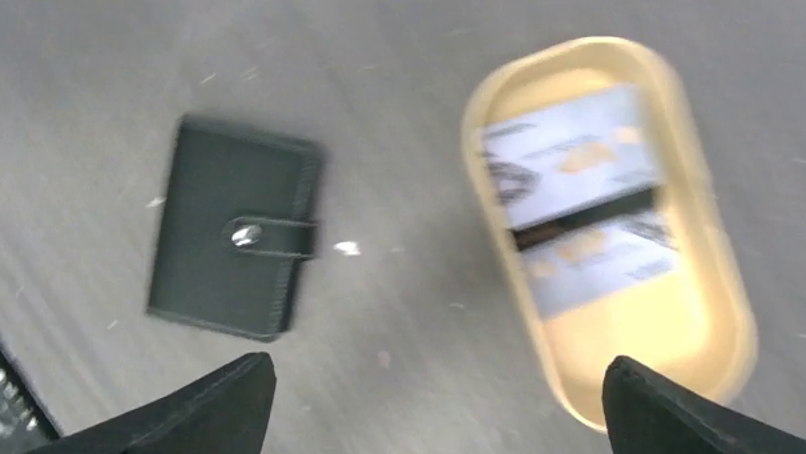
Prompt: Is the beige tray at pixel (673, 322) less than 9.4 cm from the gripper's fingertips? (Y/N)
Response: N

